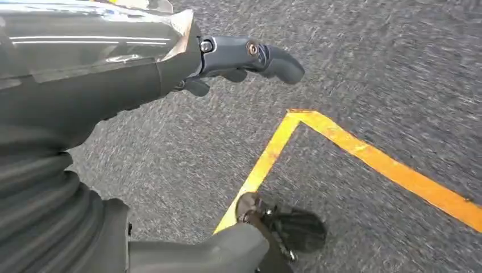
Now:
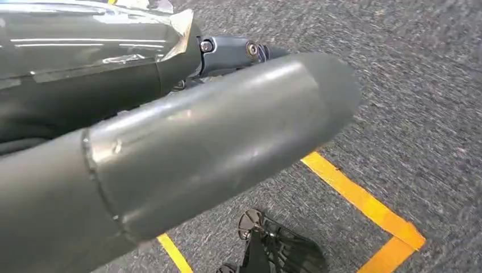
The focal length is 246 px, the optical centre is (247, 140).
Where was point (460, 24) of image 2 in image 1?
out of view
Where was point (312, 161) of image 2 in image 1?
hidden
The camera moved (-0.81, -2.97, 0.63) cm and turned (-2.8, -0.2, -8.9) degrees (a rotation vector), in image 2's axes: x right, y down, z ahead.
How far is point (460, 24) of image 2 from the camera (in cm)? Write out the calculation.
Same point in image 1: out of view, so can't triangulate
Depth ~ 55.5 cm
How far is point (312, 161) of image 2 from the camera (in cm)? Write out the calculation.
Same point in image 1: hidden, so can't triangulate
Depth ~ 66.7 cm
